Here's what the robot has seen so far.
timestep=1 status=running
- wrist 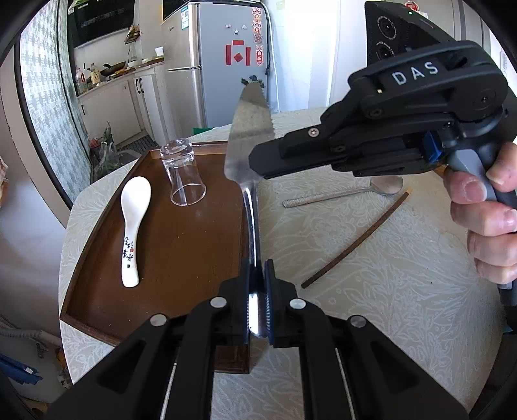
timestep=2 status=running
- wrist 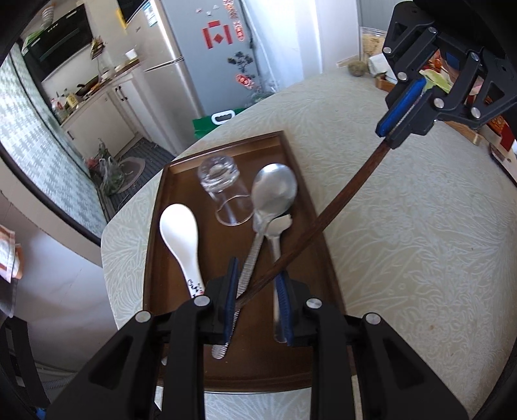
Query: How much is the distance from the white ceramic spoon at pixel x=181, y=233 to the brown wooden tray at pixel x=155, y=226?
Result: Approximately 3.9 centimeters.
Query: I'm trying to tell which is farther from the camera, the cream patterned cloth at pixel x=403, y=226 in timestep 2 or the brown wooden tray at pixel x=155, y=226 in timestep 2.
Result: The brown wooden tray.
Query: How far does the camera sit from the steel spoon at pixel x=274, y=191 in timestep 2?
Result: Approximately 19.6 centimeters.
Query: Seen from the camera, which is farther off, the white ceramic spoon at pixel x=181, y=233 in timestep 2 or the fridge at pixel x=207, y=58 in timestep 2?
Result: The fridge.
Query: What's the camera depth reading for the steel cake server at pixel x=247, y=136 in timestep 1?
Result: Approximately 10.7 centimeters.
